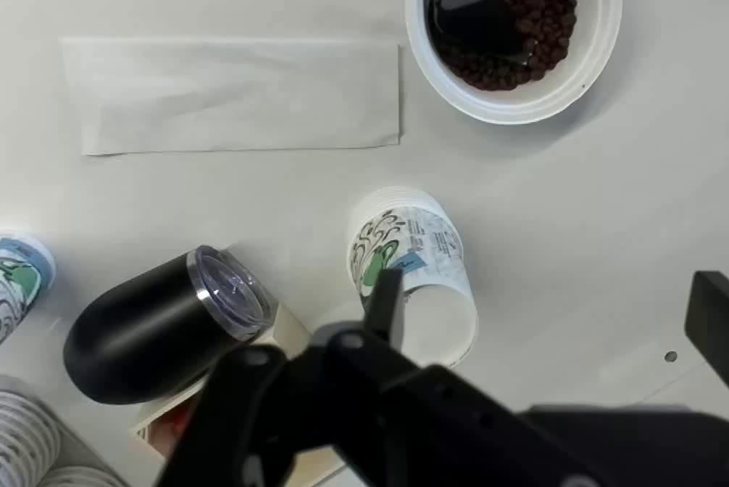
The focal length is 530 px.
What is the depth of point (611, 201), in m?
0.48
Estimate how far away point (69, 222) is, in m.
0.41
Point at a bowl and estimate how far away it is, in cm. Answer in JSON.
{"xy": [542, 97], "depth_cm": 40.3}
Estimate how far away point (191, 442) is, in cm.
8.2
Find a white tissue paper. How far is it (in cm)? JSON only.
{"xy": [171, 93], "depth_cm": 39.4}
